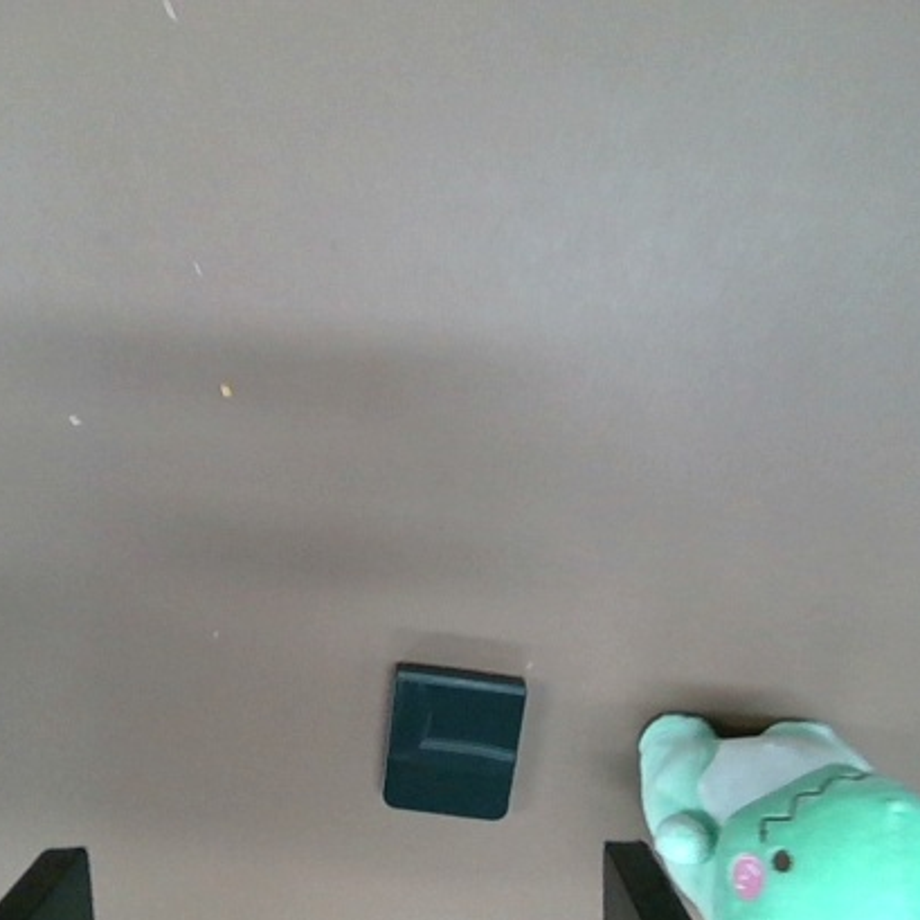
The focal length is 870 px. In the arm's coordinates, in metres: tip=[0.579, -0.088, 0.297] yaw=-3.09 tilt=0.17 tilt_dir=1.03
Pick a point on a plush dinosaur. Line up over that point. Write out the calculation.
Plush dinosaur: pixel (808, 860)
Spot straight below the gripper: (435, 510)
Gap right in the picture ≈ 0.146 m
Gap up in the picture ≈ -0.097 m
Picture right, in the arm's axes = (cos(yaw), sin(yaw)) = (cos(-3.09), sin(-3.09)) = (-0.999, -0.052)
Picture up, in the arm's axes = (-sin(yaw), cos(yaw)) = (0.052, -0.999)
Move = gap right × picture right + gap up × picture up = 0.146 × (-0.999, -0.052) + (-0.097) × (0.052, -0.999) = (-0.151, 0.089) m
New position = tip + move = (0.579, -0.088) + (-0.151, 0.089) = (0.428, 0.001) m
Distance to move = √((-0.151)² + 0.089²) = 0.175 m
Lined up before moving (within 0.02 m)? 0.175 ≥ 0.02, so no
